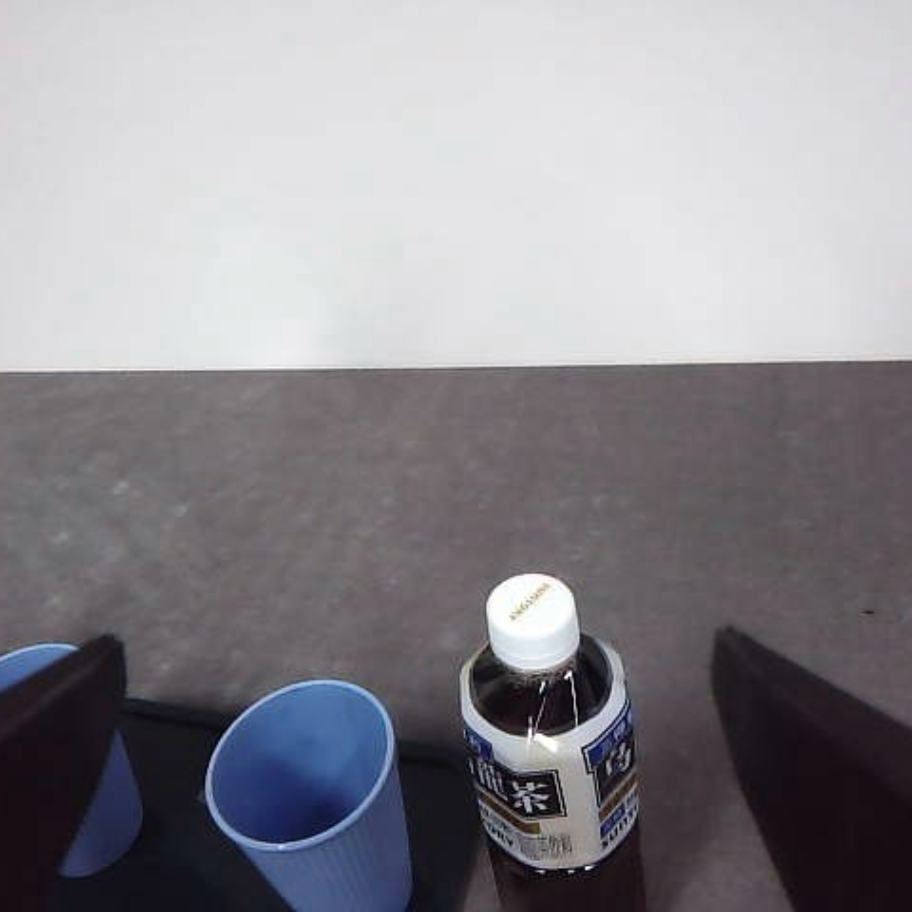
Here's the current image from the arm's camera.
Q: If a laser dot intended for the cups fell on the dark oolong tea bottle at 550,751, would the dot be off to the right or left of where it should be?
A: Right
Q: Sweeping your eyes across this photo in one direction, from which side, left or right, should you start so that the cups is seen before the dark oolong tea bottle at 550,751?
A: Left
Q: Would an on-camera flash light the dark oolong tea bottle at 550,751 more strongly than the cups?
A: Yes
